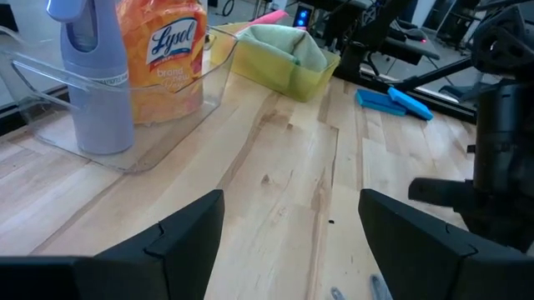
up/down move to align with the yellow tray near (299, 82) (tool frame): 0.004 m up.
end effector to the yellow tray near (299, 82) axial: 0.434 m.
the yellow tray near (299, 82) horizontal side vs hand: Right.
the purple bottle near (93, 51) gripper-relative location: 0.163 m to the left, 0.059 m up and 0.150 m forward.
